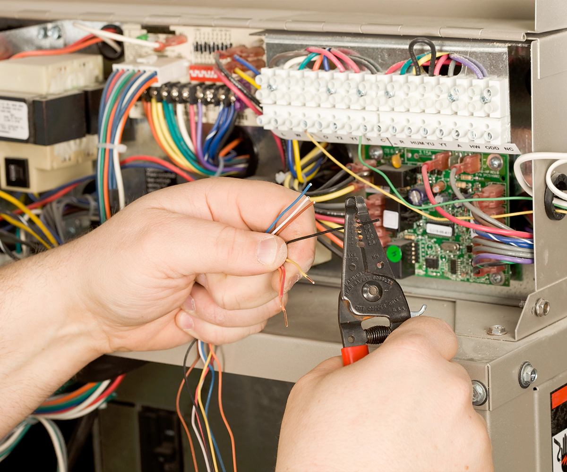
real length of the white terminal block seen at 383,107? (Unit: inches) I'd put the white terminal block seen at 383,107 at 6.4 in.
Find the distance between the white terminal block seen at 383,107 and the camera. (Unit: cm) It's about 70.3 cm away.
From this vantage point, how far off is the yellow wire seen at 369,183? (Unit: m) Roughly 0.728 m.
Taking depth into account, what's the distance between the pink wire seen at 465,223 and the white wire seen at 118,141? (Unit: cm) Approximately 27.8 cm.
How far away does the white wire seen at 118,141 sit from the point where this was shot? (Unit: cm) Maybe 82.1 cm.
